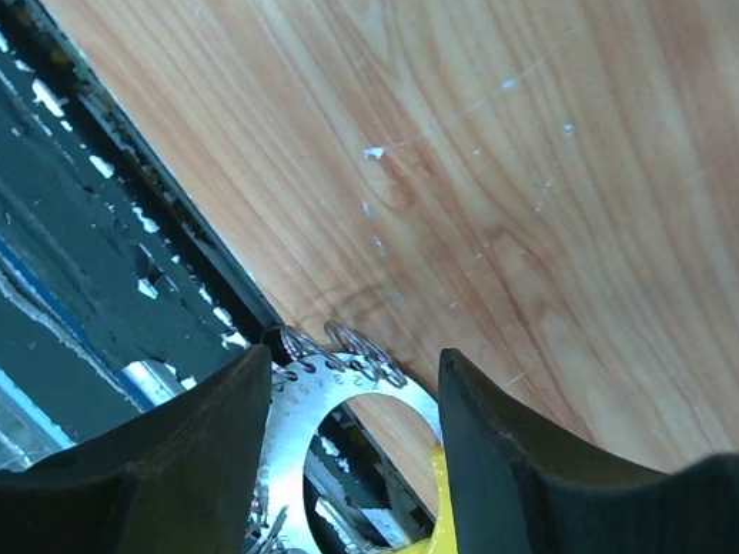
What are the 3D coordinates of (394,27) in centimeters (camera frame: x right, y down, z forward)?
(0.6, -5.5, 12.4)

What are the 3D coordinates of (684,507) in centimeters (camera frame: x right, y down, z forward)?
(2.2, 1.6, 3.8)

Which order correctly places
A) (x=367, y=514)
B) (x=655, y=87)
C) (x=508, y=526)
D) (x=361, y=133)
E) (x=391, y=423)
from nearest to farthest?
(x=508, y=526)
(x=655, y=87)
(x=361, y=133)
(x=391, y=423)
(x=367, y=514)

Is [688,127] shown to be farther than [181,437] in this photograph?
Yes

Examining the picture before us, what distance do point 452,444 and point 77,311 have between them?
150 mm

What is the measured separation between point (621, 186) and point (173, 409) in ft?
0.349

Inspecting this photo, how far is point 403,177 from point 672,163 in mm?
61

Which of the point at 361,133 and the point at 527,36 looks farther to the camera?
the point at 361,133

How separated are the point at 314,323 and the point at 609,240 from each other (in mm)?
88

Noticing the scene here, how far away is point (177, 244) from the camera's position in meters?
0.177

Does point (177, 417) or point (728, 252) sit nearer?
point (177, 417)

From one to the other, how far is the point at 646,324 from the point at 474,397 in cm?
6.4

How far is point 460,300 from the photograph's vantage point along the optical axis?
0.503 feet

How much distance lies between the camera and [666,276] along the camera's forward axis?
0.133 metres

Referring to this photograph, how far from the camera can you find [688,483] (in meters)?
0.038

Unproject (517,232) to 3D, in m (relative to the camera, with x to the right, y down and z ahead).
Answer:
(0.037, -0.011, 0.139)

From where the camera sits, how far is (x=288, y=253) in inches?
6.39

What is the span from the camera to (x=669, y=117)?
11.7cm

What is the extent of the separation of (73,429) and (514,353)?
192mm

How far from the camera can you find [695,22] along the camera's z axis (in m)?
0.107

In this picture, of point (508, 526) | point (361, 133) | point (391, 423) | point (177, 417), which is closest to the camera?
point (508, 526)

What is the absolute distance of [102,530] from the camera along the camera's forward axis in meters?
0.058

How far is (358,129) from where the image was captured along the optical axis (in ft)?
0.452
